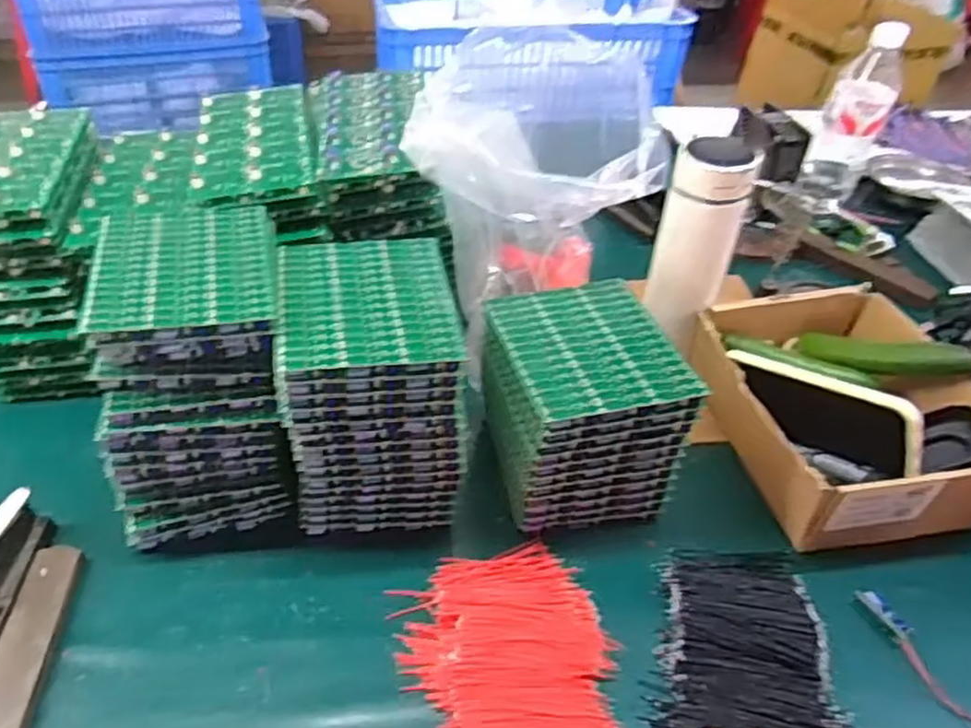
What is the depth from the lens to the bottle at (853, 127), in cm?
89.1
